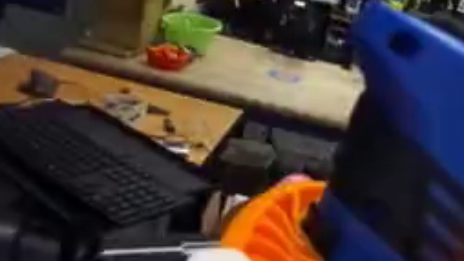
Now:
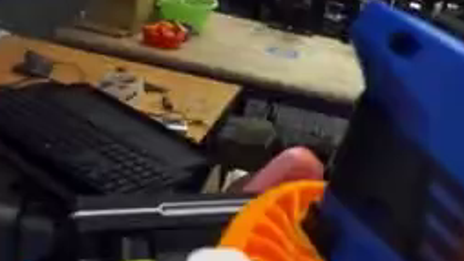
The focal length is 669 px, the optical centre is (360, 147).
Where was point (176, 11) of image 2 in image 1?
[180, 34]
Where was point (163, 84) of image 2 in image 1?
[166, 107]
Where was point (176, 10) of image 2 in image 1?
[180, 32]
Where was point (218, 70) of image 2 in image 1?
[220, 92]
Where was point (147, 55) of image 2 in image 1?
[150, 76]
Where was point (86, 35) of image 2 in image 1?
[92, 55]
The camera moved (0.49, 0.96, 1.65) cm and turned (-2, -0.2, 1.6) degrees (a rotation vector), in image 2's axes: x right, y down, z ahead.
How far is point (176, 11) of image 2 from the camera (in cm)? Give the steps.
In image 1: (180, 34)
Lens distortion: small
With the camera's turn undone = (180, 34) rotated by (2, 0.2, -1.6) degrees = (178, 15)
Disparity in y = 15 - 11 = 4 px, too small to triangulate
Depth ≈ 249.1 cm
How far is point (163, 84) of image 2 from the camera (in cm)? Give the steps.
In image 1: (166, 107)
Lens distortion: small
With the camera's turn undone = (166, 107) rotated by (2, 0.2, -1.6) degrees = (167, 89)
Disparity in y = 89 - 84 = 5 px, too small to triangulate
Depth ≈ 180.7 cm
